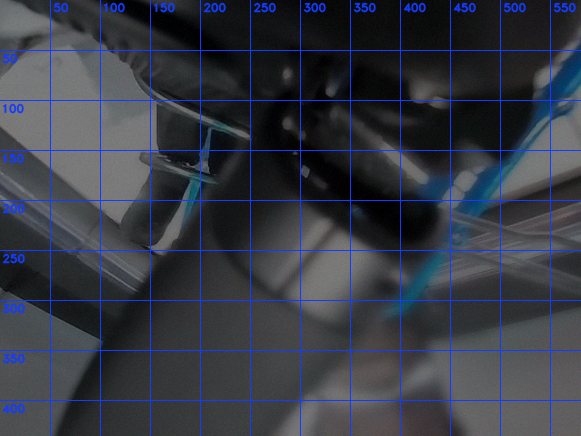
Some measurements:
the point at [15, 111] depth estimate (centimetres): 54.9
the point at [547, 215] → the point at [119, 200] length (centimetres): 87.3
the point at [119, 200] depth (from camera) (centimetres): 67.6
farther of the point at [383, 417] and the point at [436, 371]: point at [383, 417]
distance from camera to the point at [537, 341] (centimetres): 67.5
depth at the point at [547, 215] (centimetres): 56.9
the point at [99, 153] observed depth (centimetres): 60.5
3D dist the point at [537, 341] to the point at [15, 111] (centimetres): 117.1
